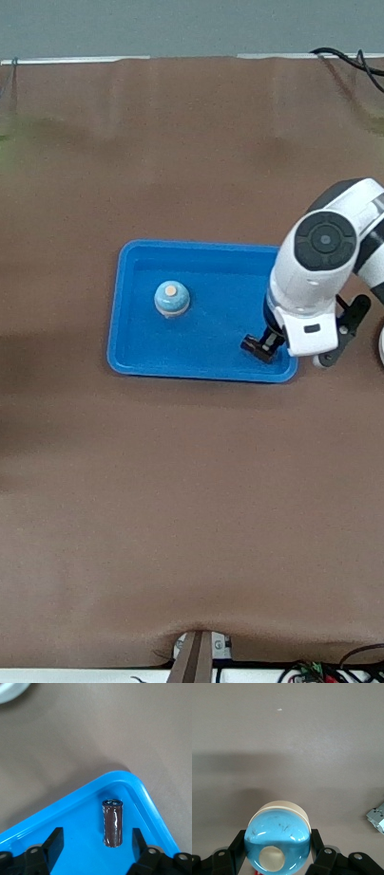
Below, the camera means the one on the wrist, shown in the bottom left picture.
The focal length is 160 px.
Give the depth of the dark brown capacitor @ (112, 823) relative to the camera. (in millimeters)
210
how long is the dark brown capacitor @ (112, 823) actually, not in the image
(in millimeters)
67
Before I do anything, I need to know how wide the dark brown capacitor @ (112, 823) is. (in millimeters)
25
